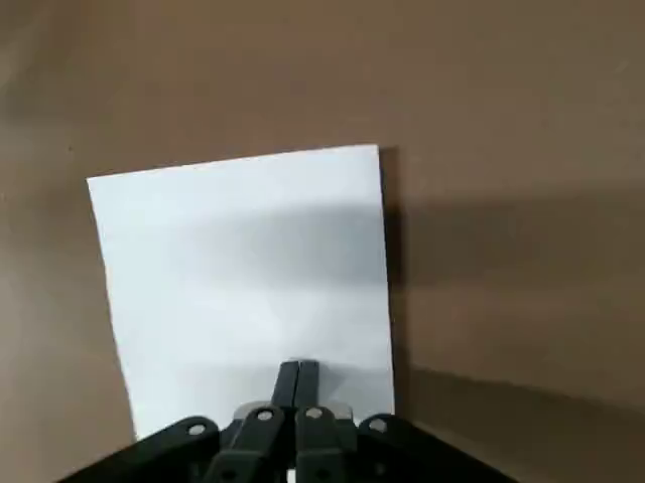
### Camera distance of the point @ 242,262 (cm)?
16.9 cm.

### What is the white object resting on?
A brown surface

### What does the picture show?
A black gripper reaches over a flat-looking white, four-sided object on a plain brown surface.

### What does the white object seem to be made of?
It looks like paper or card.

